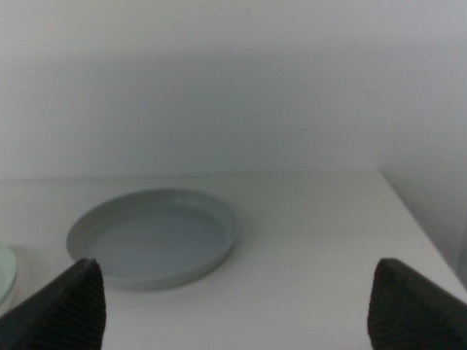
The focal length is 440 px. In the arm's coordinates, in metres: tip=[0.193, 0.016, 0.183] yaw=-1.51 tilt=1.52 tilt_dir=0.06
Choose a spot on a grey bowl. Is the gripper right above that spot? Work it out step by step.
Grey bowl: pixel (155, 236)
Spot straight below the gripper: below the image
Offset right in the image ~ -0.075 m
Offset up in the image ~ 0.331 m
Image right, in the arm's axes = (cos(yaw), sin(yaw)) = (cos(-1.51), sin(-1.51)) = (0.061, -0.998)
Image up, in the arm's axes = (-sin(yaw), cos(yaw)) = (0.998, 0.061)
Move = offset right * image right + offset up * image up = -0.075 * (0.061, -0.998) + 0.331 * (0.998, 0.061) = (0.326, 0.095) m
Target = tip + move = (0.193, 0.016) + (0.326, 0.095) = (0.519, 0.111) m
Distance to move = sqrt(0.326**2 + 0.095**2) = 0.340 m
Lined up (within 0.02 m)? 0.340 >= 0.02, so no
